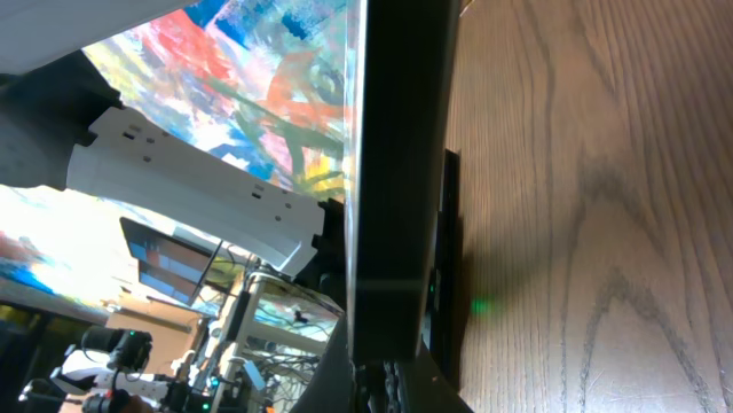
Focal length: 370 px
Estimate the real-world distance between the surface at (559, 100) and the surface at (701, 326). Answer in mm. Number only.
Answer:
241
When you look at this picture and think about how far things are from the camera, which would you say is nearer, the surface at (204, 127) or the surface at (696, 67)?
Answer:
surface at (696, 67)
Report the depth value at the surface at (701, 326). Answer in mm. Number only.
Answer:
202
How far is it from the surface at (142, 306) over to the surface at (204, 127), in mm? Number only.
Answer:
2788
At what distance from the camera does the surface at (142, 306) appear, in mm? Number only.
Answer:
3270
